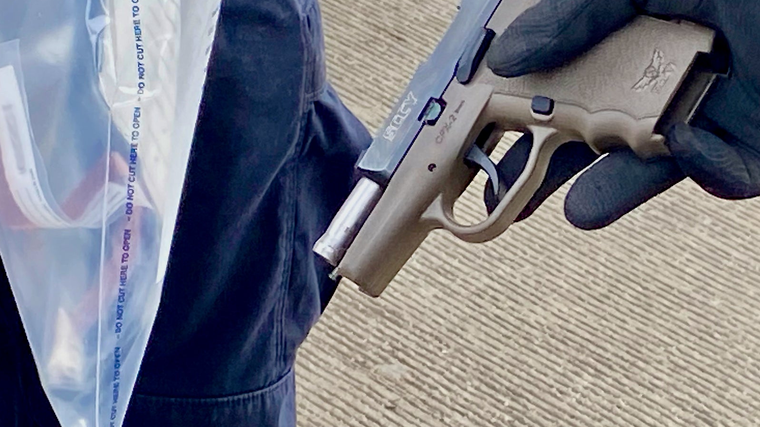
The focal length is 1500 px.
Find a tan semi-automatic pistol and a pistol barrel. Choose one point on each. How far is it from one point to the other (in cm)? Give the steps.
Tan semi-automatic pistol: at (495, 103), depth ≈ 58.1 cm
Pistol barrel: at (347, 221), depth ≈ 58.4 cm
Gap in the image plane ≈ 7.3 cm
Depth gap = 58.4 - 58.1 = 0.3 cm
Straight-line distance = √(gap in the image plane² + depth gap²) = √(7.3² + 0.3²) = 7.3 cm
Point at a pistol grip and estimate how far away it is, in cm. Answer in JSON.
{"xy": [614, 88], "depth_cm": 54.5}
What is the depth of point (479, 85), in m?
0.586
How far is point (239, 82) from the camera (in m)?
0.513
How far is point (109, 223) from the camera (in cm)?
46.1
